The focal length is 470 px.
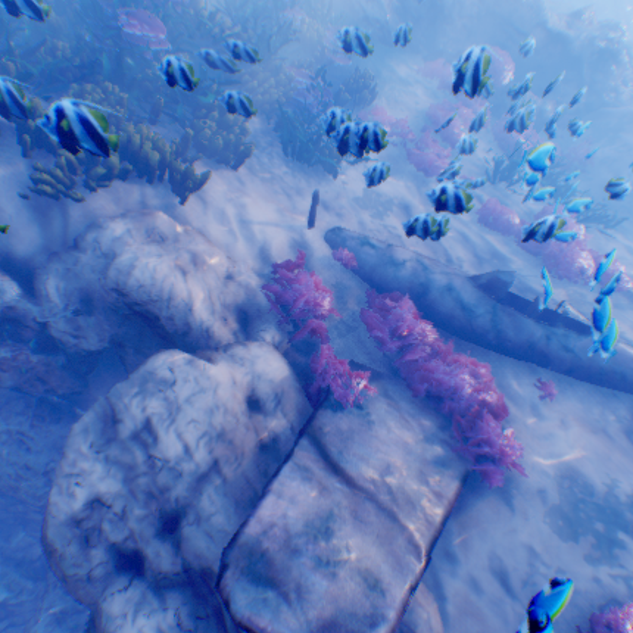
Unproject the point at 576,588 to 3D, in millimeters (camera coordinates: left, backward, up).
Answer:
(-3374, -5895, -3510)

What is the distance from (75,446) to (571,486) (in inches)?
268

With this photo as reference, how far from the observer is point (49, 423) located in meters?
8.15

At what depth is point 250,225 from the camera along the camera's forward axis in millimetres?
8651

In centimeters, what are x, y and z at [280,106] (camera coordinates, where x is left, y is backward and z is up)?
(86, -1179, 525)

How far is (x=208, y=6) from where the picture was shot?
12.9 metres

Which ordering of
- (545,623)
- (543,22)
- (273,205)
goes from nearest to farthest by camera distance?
(545,623), (273,205), (543,22)

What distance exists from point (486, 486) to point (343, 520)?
2684mm

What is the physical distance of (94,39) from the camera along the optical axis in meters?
9.56

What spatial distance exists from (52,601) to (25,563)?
6.44ft

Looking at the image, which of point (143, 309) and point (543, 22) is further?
point (543, 22)

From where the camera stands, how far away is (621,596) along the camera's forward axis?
18.9ft

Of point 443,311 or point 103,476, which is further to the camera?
point 443,311

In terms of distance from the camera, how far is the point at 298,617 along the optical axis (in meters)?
4.29

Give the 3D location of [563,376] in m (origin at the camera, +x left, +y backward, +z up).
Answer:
(-4.56, -8.37, -1.09)

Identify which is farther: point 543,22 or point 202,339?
point 543,22

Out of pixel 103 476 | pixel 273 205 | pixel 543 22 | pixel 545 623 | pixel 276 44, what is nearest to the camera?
pixel 545 623

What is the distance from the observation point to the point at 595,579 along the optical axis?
5931mm

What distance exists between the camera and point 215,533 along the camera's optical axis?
18.3 ft

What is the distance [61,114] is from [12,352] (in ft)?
13.4

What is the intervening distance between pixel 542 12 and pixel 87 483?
20.0 meters

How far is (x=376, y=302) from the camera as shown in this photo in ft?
26.3

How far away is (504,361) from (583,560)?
11.2ft
